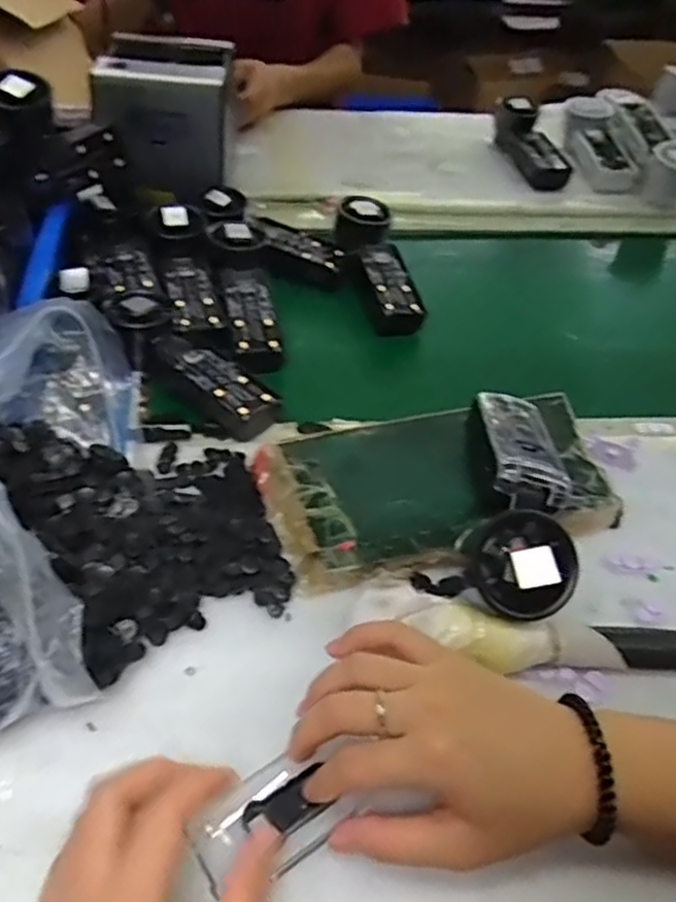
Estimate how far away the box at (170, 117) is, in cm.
71.2
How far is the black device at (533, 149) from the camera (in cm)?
85.1
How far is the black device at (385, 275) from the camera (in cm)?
66.8
